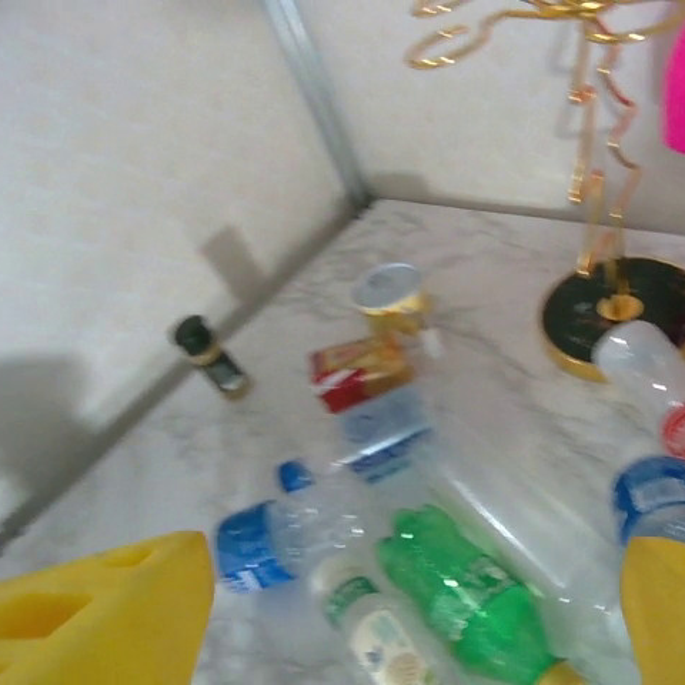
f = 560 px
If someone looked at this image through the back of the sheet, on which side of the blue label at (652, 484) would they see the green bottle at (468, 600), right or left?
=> Right.
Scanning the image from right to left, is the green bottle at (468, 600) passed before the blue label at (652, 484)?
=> No.
